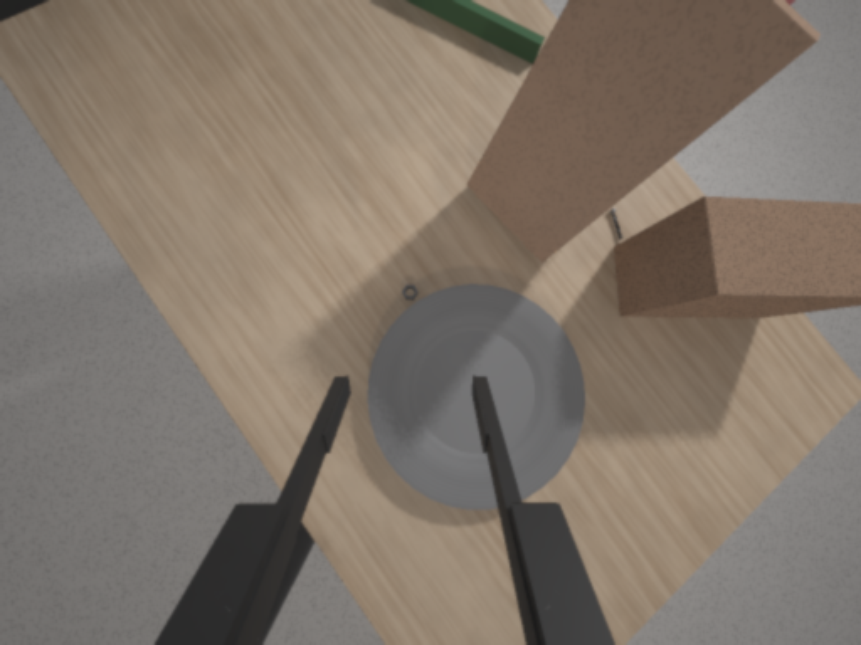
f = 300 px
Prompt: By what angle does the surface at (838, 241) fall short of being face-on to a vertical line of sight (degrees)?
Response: approx. 0 degrees

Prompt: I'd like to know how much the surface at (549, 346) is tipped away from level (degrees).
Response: approx. 11 degrees

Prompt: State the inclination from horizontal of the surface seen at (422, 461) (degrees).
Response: approx. 12 degrees

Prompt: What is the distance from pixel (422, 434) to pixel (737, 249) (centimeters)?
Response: approx. 26.5 centimetres

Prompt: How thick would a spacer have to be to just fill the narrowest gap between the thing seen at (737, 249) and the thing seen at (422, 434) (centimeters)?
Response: approx. 6.4 centimetres

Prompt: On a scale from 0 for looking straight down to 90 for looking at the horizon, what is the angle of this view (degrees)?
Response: approx. 9 degrees

